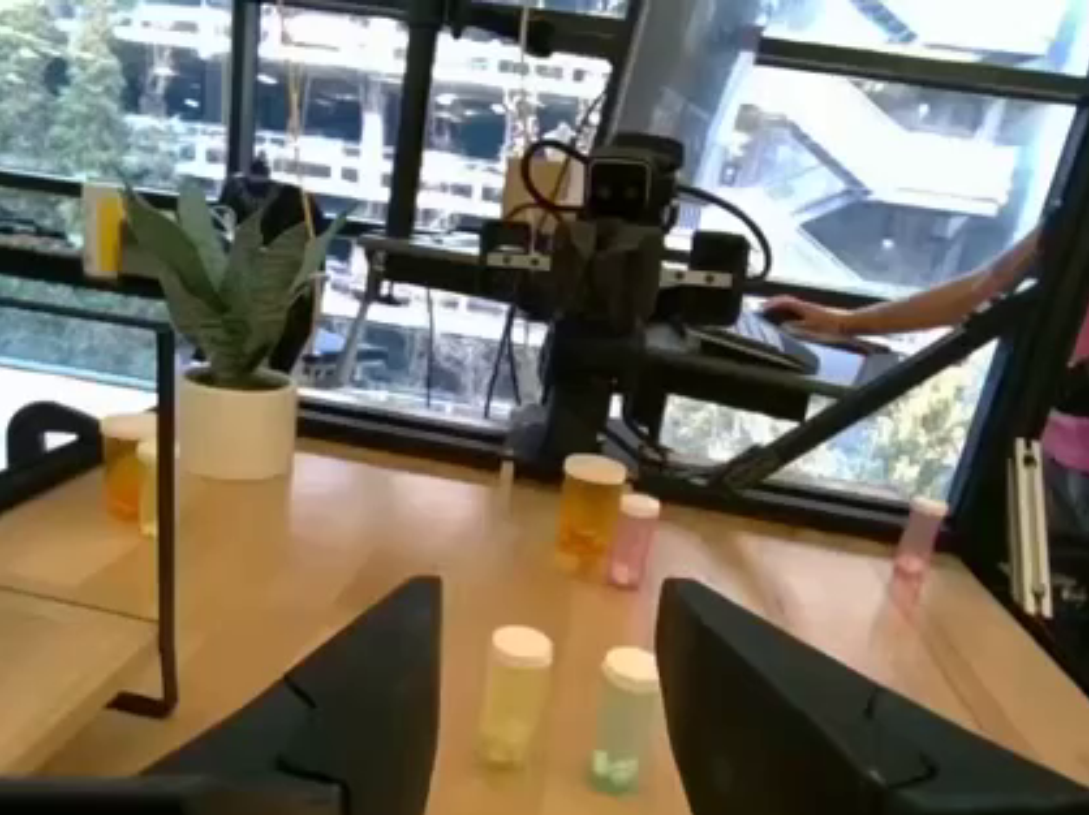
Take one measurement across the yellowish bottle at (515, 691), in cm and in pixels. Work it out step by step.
Physical span ≈ 6.6 cm
Edge pixels: (506, 767), (524, 628)
Span in pixels = sqrt((524 - 506)^2 + (767 - 628)^2) = 140 px
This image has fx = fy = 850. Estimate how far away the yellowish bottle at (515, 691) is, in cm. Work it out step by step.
Distance from the camera = focal length * physical span / span in pixels = 850 * 6.6 / 140 = 40.1 cm
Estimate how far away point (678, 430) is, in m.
0.84
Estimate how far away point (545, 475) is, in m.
0.78
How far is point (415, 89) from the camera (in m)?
1.20
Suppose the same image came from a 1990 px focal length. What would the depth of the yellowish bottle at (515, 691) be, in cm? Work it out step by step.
Distance from the camera = focal length * physical span / span in pixels = 1990 * 6.6 / 140 = 93.8 cm
